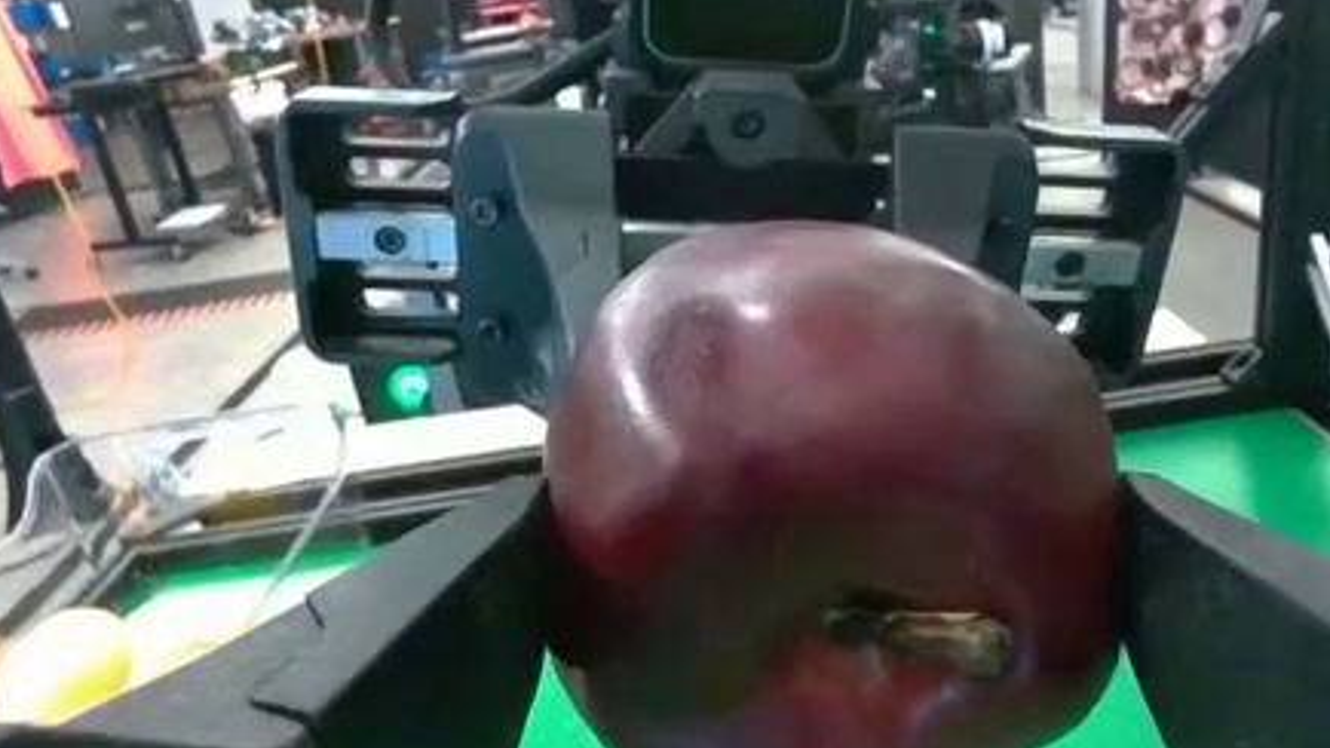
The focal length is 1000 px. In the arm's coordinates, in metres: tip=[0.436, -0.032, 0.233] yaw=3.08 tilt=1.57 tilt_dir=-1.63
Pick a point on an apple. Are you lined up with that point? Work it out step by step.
Apple: pixel (838, 473)
Spot straight below the gripper: (843, 528)
Error right in the picture: about 0.000 m
Error up in the picture: about -0.020 m (measured parallel to the ground, though from here the point appears above the landing spot)
Picture right, in the arm's axes = (cos(yaw), sin(yaw)) = (cos(3.08), sin(3.08)) = (-0.998, 0.062)
Picture up, in the arm's axes = (-sin(yaw), cos(yaw)) = (-0.062, -0.998)
Move = error right * picture right + error up * picture up = 0.000 * (-0.998, 0.062) + (-0.020) * (-0.062, -0.998) = (0.001, 0.020) m
New position = tip + move = (0.436, -0.032) + (0.001, 0.020) = (0.437, -0.012) m
Length of the move = sqrt(0.001^2 + 0.020^2) = 0.02002 m
Lined up (within 0.02 m)? 0.02002 >= 0.02, so no
